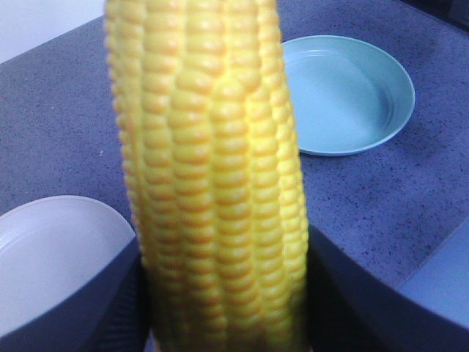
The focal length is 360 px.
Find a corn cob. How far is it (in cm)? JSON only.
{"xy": [202, 105], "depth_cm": 7.8}
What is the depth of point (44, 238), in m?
0.37
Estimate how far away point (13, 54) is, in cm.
57.5
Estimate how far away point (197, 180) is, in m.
0.08
